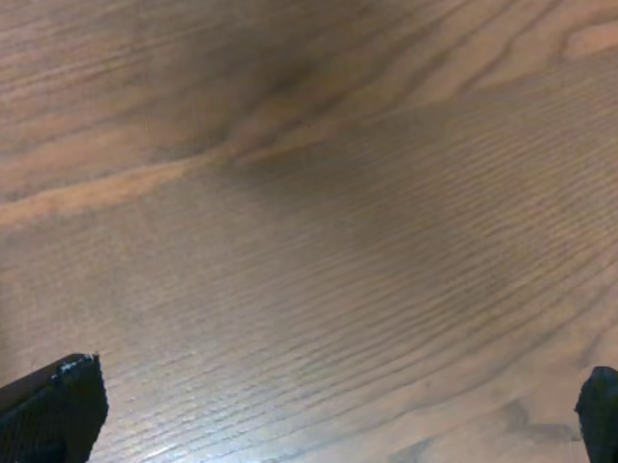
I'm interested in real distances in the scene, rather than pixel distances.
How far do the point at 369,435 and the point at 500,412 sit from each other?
0.08 metres

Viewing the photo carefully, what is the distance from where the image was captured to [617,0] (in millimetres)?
326

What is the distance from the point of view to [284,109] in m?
0.30

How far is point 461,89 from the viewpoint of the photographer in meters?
0.31

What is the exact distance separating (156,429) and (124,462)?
22 millimetres

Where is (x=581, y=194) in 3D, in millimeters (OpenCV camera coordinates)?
(170, -23, 306)

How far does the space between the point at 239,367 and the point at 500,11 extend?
0.27 meters

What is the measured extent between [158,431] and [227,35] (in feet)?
0.75

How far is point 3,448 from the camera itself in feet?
0.24

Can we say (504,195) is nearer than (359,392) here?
No

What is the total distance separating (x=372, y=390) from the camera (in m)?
0.28

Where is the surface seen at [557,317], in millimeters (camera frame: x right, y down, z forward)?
(148, 51, 294)

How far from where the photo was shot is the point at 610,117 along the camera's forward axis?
1.030 feet

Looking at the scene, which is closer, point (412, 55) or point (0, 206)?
point (0, 206)

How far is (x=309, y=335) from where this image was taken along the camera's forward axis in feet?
0.93

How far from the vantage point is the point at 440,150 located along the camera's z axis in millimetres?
304

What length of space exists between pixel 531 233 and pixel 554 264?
23 millimetres

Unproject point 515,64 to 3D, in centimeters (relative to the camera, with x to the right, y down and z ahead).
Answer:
(13.3, -10.7, 31.4)

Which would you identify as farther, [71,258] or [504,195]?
[504,195]

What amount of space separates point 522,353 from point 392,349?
77 mm

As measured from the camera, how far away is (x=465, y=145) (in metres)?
0.30
